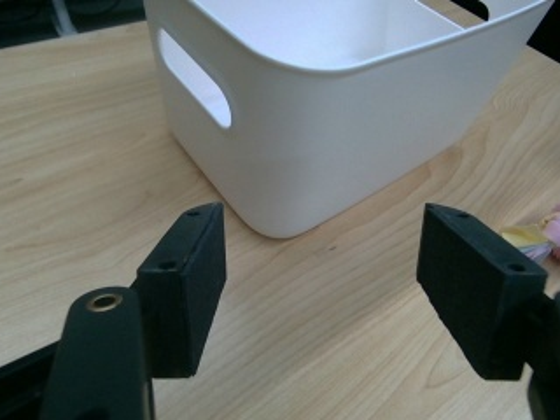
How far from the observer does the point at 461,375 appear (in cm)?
23.6

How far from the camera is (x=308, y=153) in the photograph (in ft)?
0.65

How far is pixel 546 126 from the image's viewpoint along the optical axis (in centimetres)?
40.9

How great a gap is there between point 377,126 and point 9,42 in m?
1.72

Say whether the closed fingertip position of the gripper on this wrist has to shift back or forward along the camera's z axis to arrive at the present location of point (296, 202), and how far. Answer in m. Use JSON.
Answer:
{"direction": "forward", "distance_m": 0.120}

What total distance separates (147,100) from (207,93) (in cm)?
5.8

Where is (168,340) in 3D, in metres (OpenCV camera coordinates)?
(-0.021, 0.025, 0.074)

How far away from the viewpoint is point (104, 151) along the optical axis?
1.018ft

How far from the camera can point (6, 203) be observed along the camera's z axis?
0.889 feet

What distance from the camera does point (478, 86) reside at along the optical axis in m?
0.27

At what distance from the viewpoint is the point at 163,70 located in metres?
0.26

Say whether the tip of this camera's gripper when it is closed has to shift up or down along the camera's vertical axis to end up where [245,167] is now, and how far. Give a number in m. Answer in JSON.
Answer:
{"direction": "up", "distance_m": 0.032}

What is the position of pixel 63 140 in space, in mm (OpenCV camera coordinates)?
(-177, -57, 312)

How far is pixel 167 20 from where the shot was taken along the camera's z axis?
21.2 cm

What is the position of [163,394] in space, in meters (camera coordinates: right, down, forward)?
(-0.065, 0.103, 0.211)

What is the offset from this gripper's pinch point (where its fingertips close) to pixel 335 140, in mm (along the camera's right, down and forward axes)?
(17, -44, 85)

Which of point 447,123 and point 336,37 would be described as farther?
point 336,37

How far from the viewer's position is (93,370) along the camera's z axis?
0.05 metres

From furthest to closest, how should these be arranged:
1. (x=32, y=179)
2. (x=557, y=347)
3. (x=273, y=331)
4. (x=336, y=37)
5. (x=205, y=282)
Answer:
(x=336, y=37)
(x=32, y=179)
(x=273, y=331)
(x=205, y=282)
(x=557, y=347)

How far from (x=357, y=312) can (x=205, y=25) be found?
0.635ft

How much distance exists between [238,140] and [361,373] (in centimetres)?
15.7

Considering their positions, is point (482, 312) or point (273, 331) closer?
point (482, 312)

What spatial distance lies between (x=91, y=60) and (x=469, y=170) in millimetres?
384

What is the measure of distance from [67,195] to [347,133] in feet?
0.69

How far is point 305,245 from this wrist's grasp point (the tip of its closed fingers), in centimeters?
16.8

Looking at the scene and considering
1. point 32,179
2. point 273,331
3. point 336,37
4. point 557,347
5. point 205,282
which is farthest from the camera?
point 336,37
